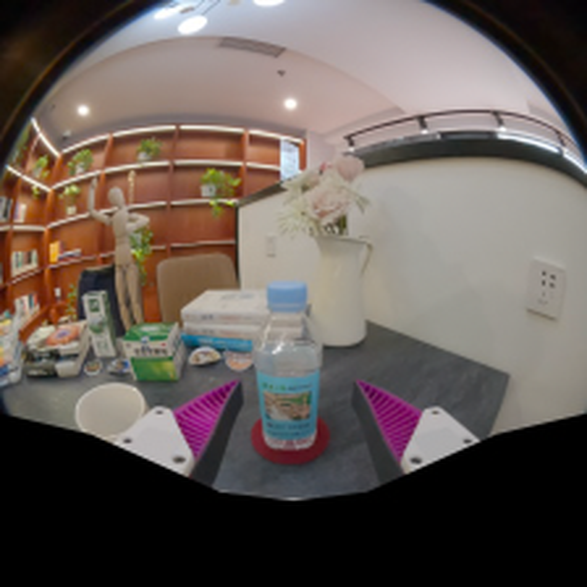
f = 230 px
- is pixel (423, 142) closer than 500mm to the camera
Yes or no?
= Yes
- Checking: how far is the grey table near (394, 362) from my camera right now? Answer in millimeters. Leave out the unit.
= 332
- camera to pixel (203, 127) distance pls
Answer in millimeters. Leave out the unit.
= 1788
